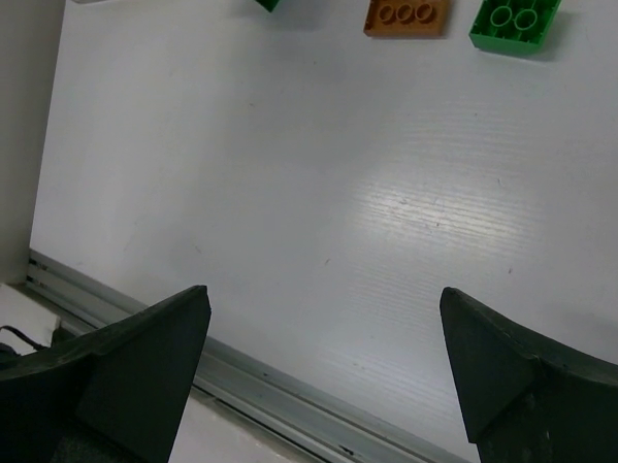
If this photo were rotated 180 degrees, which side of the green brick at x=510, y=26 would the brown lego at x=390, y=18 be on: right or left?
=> right
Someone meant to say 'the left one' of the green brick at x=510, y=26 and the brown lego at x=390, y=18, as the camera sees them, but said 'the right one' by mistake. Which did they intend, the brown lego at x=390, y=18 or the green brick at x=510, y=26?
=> the brown lego
